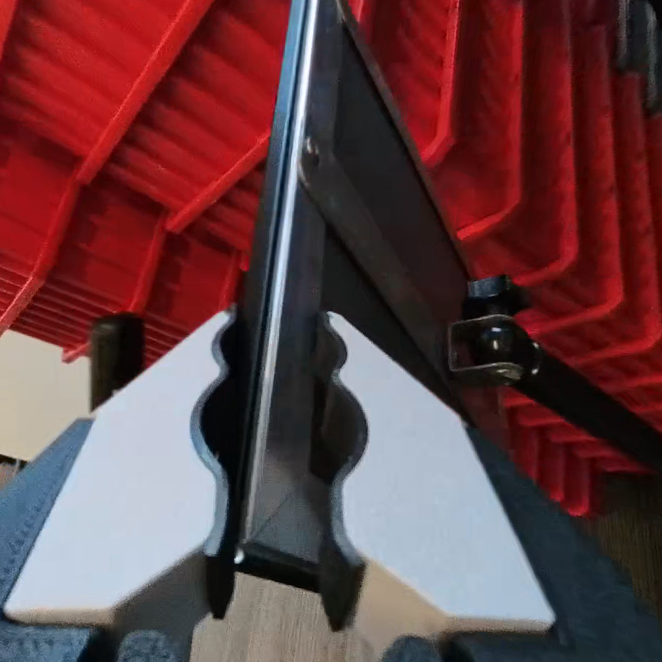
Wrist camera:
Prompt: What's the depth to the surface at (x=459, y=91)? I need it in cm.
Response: 42.4 centimetres.

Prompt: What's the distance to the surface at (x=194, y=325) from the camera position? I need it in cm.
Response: 56.4 centimetres.

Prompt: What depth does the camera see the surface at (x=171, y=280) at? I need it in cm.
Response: 55.0 centimetres.

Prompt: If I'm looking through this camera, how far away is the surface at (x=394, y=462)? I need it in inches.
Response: 3.4 inches.

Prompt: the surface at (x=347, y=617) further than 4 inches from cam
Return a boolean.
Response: False

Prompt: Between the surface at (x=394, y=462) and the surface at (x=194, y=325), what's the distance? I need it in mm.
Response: 505 millimetres.

